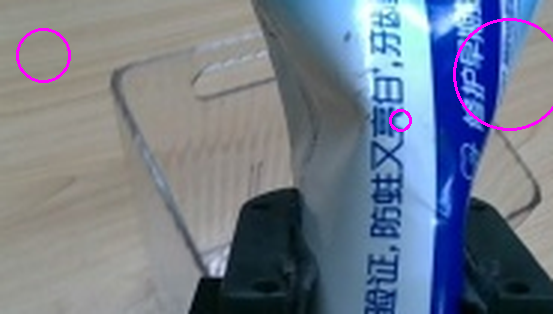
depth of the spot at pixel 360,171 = 0.074 meters
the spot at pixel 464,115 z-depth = 0.075 meters
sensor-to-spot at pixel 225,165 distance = 0.251 meters
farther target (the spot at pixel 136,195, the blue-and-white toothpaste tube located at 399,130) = The spot at pixel 136,195
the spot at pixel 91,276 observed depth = 0.279 meters
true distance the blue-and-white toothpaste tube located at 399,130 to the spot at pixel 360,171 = 0.006 meters
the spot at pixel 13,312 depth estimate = 0.265 meters
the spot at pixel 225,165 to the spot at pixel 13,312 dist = 0.108 meters
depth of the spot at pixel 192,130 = 0.229 meters
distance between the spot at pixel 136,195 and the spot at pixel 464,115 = 0.169 meters
